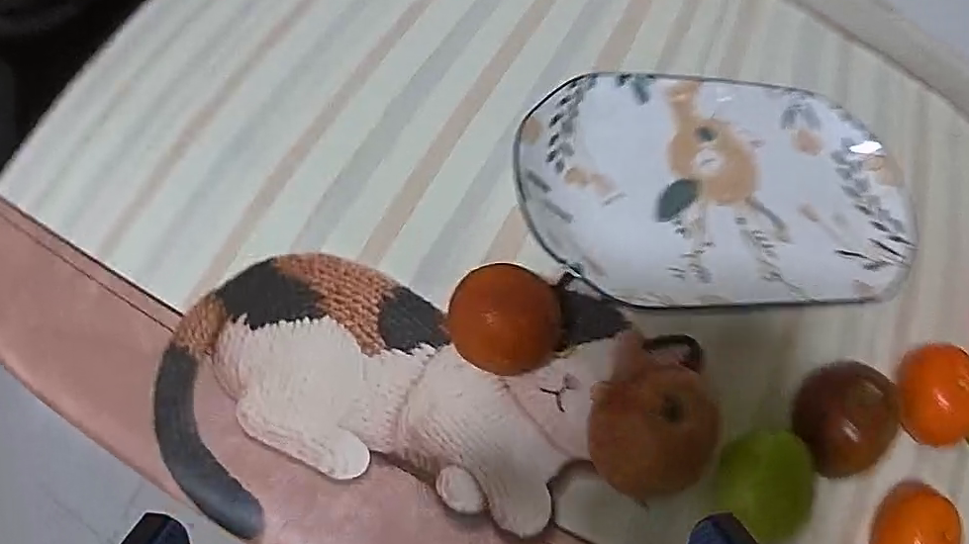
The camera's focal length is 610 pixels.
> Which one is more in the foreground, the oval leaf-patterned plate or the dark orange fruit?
dark orange fruit
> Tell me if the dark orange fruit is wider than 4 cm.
Yep
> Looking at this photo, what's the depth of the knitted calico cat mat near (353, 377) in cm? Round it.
32
